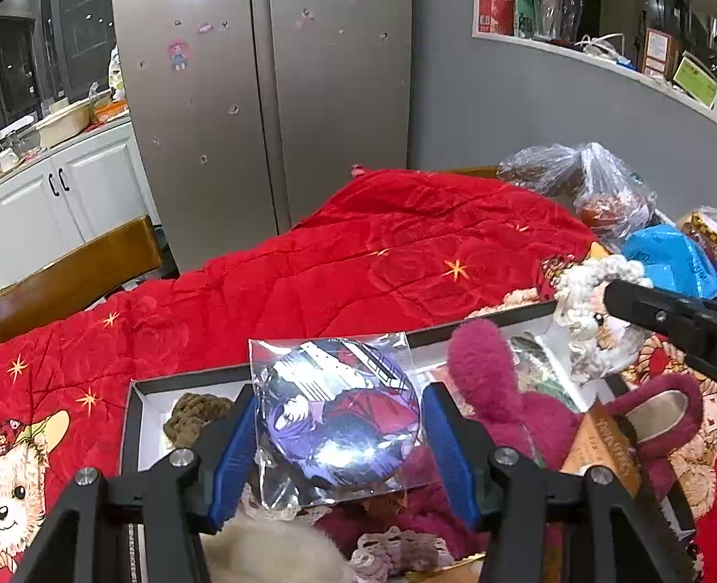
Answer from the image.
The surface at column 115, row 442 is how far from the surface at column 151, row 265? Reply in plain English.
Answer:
Straight line: 261 millimetres.
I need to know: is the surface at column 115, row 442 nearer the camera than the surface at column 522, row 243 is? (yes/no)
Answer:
yes
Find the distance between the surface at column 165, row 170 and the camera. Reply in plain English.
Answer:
Its depth is about 866 millimetres.
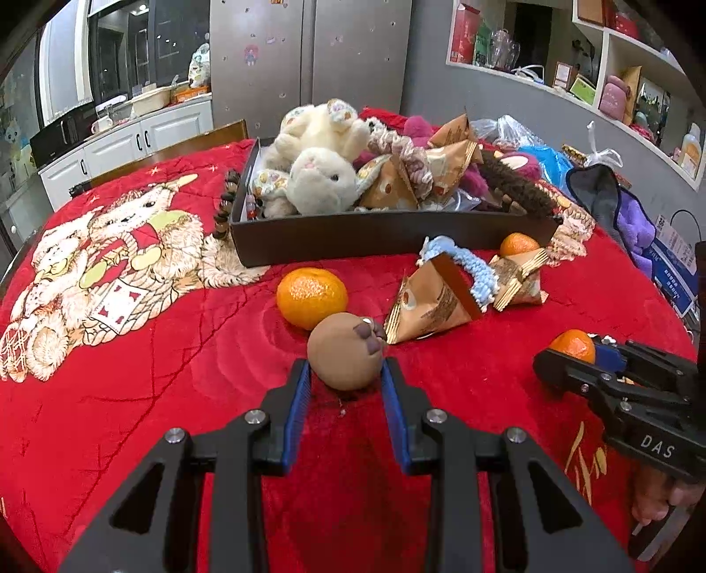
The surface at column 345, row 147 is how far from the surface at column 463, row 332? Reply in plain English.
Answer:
Straight line: 156 millimetres.
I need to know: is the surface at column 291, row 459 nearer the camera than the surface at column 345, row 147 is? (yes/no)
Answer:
yes
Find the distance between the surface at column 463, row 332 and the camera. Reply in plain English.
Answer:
Its depth is about 159 millimetres.
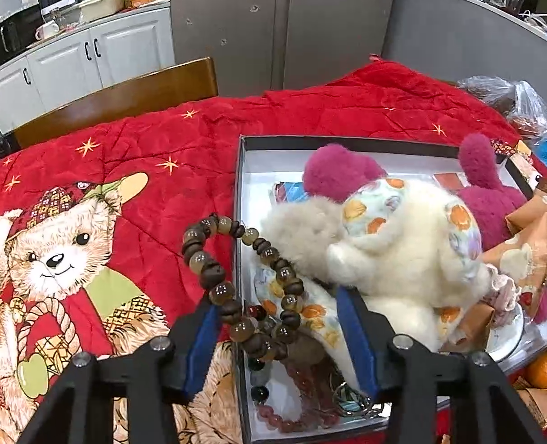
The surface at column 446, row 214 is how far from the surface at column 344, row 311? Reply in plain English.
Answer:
Straight line: 57 millimetres.
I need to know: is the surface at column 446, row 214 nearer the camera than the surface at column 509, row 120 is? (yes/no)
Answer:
yes
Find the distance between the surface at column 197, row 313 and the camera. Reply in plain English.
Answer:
Its depth is about 95 millimetres.
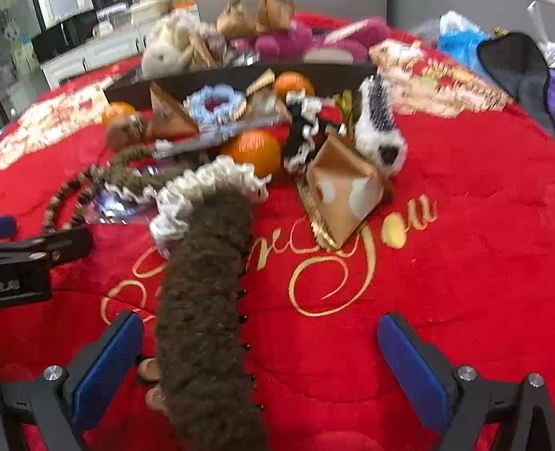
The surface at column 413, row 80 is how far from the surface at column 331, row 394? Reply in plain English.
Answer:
Straight line: 358 millimetres.
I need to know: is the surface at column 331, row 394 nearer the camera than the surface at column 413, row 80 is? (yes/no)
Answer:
yes
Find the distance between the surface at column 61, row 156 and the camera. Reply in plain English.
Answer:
Its depth is about 244 millimetres.
